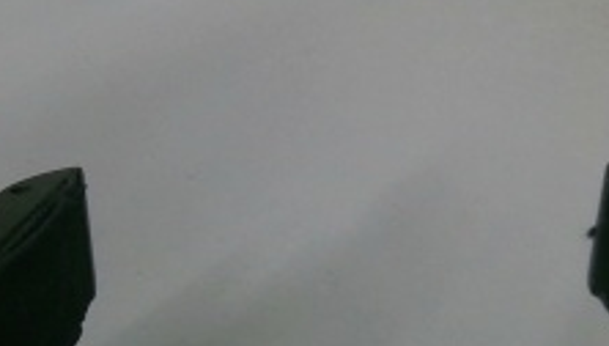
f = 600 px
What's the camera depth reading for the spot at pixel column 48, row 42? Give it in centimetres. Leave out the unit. 17.0
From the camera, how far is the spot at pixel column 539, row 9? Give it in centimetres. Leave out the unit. 19.3
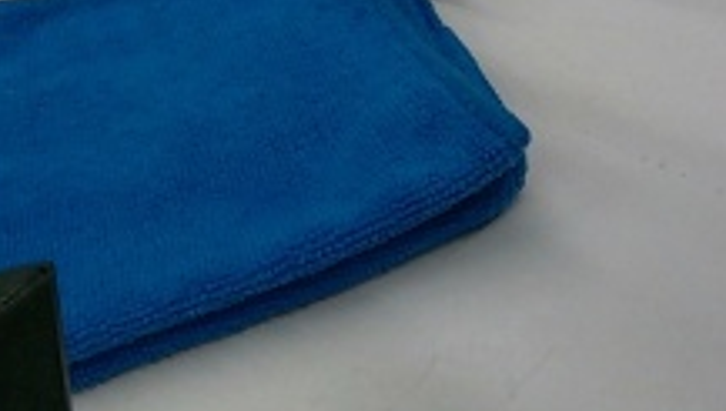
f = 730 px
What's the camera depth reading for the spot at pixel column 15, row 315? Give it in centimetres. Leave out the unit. 7.6
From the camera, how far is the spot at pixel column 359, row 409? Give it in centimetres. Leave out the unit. 15.7
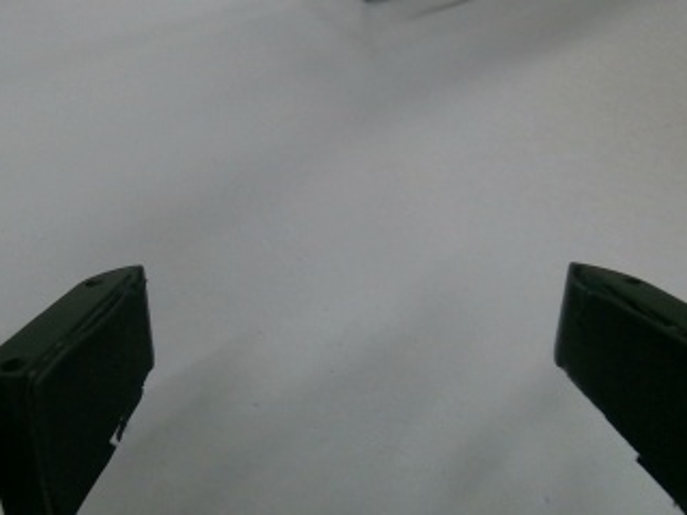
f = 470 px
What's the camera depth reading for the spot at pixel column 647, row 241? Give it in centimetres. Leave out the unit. 16.7
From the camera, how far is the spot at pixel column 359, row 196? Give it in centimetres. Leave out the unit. 16.3
